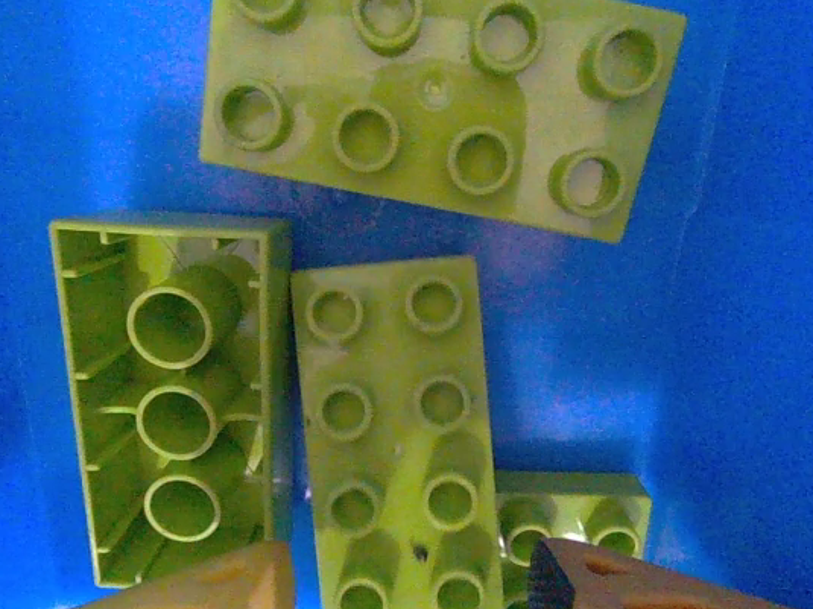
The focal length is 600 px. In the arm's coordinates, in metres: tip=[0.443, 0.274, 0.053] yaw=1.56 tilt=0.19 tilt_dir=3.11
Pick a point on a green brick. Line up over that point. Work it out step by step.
Green brick: pixel (398, 439)
Going straight down, the gripper lands at: (411, 509)
Offset right in the image ≈ -0.002 m
Offset up in the image ≈ 0.015 m
Image right, in the arm's axes = (cos(yaw), sin(yaw)) = (cos(1.56), sin(1.56)) = (0.011, 1.000)
Image up, in the arm's axes = (-sin(yaw), cos(yaw)) = (-1.000, 0.011)
Move = offset right * image right + offset up * image up = -0.002 * (0.011, 1.000) + 0.015 * (-1.000, 0.011) = (-0.015, -0.002) m
Target = tip + move = (0.443, 0.274) + (-0.015, -0.002) = (0.428, 0.272) m
Distance to move = sqrt((-0.015)^2 + (-0.002)^2) = 0.015 m
Already lined up (within 0.02 m)? 0.015 < 0.02, so yes
